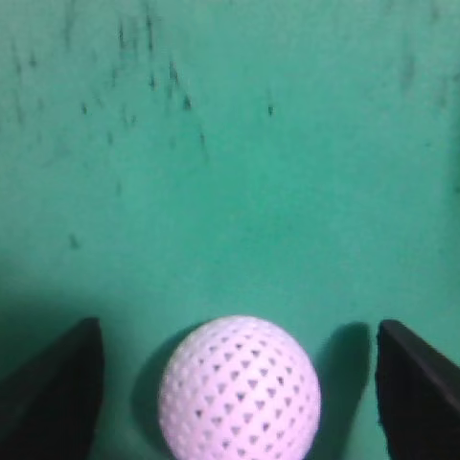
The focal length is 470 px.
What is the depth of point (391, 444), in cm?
10.6
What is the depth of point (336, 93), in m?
0.121
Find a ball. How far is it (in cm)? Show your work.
Location: (241, 390)
Opposite edges: (161, 388), (319, 388)
Apparent span = 319 - 161 = 158 px
Physical span ≈ 3.9 cm
Distance = focal length · physical span / apparent span = 470 · 3.9 / 158 = 11.6 cm
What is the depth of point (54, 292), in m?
0.139
